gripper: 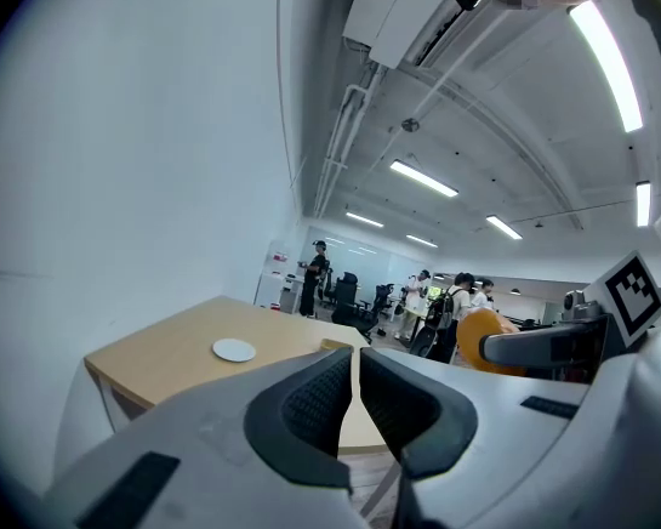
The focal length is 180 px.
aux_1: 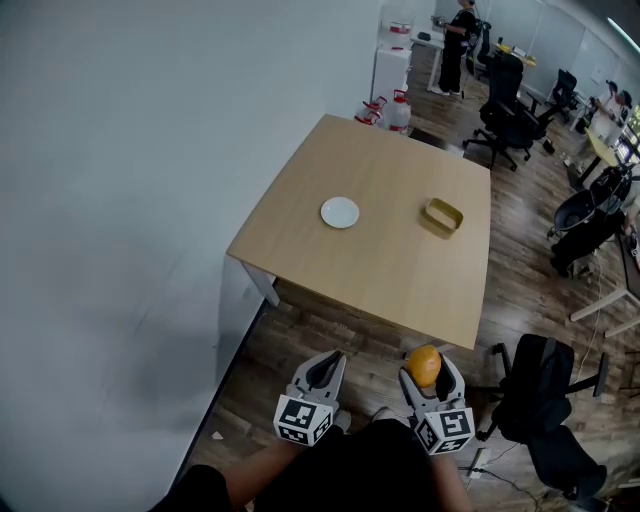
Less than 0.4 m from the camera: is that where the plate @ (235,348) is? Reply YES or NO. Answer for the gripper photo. NO
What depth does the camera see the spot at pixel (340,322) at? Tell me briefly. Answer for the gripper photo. Estimated at 2.5 m.
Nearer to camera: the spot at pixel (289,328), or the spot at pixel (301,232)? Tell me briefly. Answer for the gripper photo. It's the spot at pixel (289,328).
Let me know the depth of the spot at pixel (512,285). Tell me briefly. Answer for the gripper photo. Maybe 3.7 m.
